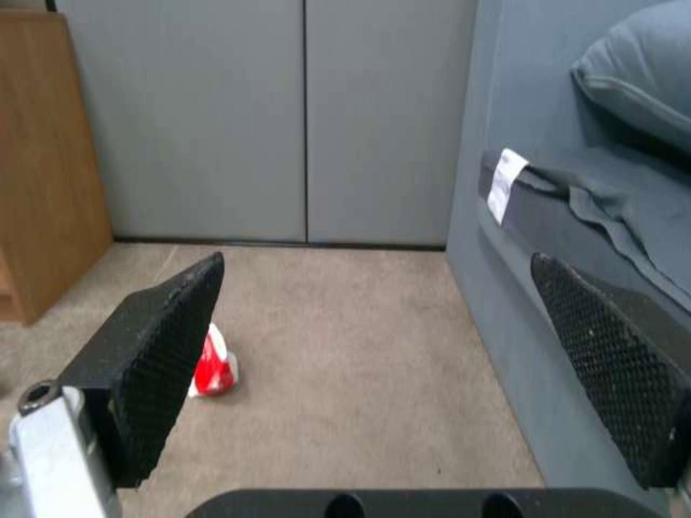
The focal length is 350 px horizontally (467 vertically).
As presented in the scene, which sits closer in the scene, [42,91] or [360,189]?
[42,91]

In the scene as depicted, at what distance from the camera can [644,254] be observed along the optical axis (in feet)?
1.122

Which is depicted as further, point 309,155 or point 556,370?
point 309,155

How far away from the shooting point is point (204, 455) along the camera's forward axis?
530 mm

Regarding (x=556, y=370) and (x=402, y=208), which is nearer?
(x=556, y=370)

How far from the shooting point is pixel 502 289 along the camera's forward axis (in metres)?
0.634

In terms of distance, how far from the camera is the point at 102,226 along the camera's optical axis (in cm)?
95.8

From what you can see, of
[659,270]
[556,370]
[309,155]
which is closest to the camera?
[659,270]

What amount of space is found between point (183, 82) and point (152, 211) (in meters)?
0.319

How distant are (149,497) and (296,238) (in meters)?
0.693

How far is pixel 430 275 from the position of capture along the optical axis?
38.96 inches

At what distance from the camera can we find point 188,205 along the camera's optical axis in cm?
104.1

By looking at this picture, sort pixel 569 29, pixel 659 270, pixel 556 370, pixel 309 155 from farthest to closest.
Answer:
pixel 309 155
pixel 569 29
pixel 556 370
pixel 659 270

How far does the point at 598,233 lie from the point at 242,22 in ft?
2.683

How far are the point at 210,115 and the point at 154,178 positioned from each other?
0.757 ft

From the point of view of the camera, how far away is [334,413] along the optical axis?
60.5cm

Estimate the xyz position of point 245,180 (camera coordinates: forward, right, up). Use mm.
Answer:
(1014, -292, 167)

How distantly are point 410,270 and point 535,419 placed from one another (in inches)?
20.09

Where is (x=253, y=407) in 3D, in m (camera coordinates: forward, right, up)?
(0.604, -0.161, -0.195)

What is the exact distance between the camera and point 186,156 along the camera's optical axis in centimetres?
98.3

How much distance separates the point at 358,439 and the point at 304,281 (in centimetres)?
41.5

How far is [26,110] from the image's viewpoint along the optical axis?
27.84 inches

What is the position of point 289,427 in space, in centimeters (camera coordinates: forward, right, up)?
(57.7, -9.4, -21.1)
